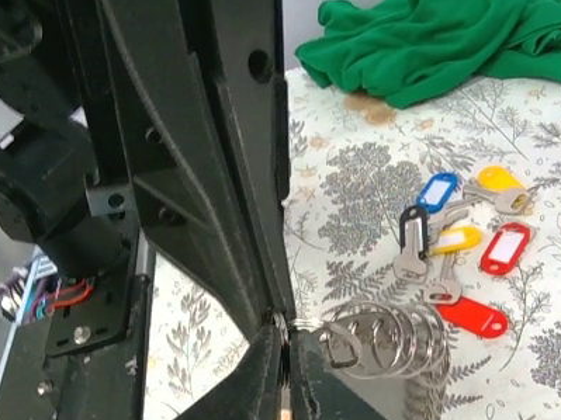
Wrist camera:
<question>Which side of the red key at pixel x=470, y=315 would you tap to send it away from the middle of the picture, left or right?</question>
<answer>Left.</answer>
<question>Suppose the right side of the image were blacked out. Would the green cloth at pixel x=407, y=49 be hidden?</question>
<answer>Yes.</answer>
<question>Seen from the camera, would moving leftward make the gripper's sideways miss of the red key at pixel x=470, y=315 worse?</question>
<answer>Yes.</answer>
